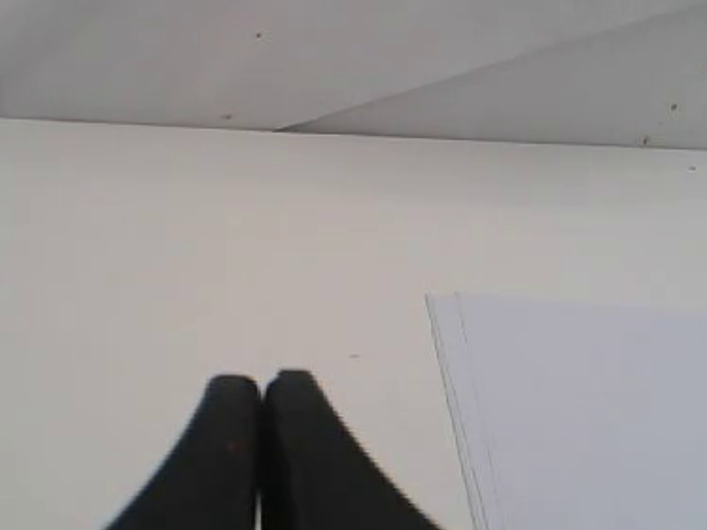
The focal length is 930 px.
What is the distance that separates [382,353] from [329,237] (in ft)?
0.355

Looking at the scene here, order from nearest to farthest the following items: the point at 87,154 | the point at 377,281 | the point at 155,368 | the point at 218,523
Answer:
the point at 218,523, the point at 155,368, the point at 377,281, the point at 87,154

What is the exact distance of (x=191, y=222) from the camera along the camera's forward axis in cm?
54.8

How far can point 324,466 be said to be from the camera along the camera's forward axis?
0.092 metres

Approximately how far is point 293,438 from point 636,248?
0.511 metres

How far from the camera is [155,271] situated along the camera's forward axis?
502 millimetres

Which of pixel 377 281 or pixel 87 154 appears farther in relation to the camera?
pixel 87 154

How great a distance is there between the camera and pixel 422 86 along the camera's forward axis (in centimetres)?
63.4

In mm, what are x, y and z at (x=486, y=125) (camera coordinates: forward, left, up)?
(669, -93, 98)

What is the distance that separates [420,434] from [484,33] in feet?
0.974

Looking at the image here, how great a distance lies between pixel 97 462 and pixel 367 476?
313 millimetres

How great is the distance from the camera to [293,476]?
9.1cm

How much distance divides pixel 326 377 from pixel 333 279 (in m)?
0.085

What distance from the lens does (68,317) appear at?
1.502 feet

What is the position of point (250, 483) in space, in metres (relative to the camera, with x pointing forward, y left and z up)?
(0.089, 0.010, -0.021)

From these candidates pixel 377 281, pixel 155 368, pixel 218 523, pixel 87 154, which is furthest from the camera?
pixel 87 154

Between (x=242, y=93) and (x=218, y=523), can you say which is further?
(x=242, y=93)

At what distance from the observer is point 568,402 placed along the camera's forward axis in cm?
44.9

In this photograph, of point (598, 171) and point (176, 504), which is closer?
point (176, 504)

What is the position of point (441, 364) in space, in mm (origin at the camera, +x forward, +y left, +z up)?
(461, -42, -48)

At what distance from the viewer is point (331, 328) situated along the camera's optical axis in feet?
1.561

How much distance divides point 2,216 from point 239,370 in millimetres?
194

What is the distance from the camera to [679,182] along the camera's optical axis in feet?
2.172
